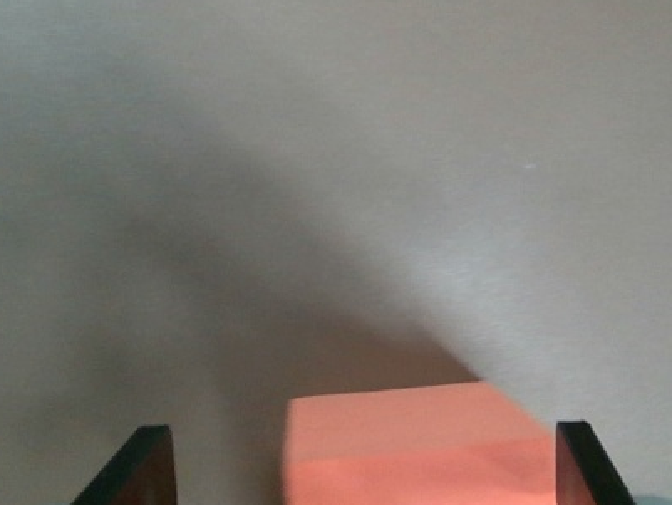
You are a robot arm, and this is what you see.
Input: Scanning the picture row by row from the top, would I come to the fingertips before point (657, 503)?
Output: yes
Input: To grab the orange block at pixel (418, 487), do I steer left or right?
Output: right
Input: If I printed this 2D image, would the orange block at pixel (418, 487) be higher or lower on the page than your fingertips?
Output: lower
